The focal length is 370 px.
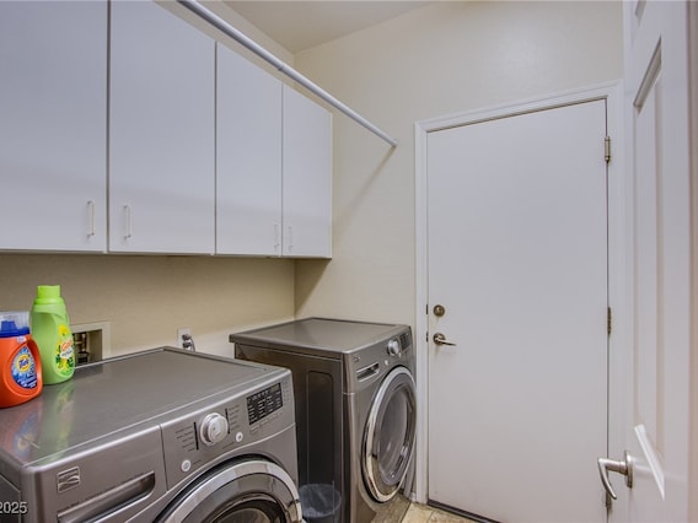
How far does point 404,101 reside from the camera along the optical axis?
7.04 feet

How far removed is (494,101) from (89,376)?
211 cm

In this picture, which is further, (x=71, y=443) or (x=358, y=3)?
(x=358, y=3)

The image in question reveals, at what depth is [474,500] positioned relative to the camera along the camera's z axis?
1.94 metres

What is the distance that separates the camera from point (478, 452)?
194 centimetres

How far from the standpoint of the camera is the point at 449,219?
2010 mm

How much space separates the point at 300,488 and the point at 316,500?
89mm

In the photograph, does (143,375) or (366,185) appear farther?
(366,185)

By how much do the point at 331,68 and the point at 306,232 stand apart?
115 centimetres

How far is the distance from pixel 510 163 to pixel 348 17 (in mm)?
1293

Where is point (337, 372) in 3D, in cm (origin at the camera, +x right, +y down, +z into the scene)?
(-5, 45, 149)

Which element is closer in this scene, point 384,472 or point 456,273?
point 384,472

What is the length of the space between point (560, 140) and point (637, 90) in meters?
1.07

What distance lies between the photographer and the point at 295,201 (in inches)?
78.4

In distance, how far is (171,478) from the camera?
2.68ft

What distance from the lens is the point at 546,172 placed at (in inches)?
69.5

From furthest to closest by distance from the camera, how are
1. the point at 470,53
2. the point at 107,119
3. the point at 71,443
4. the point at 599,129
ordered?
1. the point at 470,53
2. the point at 599,129
3. the point at 107,119
4. the point at 71,443

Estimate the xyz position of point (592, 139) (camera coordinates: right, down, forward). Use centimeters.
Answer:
(112, -56, 167)

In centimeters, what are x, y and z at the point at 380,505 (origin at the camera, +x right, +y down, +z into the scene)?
(14, 108, 163)

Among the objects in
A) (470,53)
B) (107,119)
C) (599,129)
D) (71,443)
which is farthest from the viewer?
(470,53)

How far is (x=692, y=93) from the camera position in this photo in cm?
44

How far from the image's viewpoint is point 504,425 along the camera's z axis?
1.87 m

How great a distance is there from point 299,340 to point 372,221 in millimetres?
891
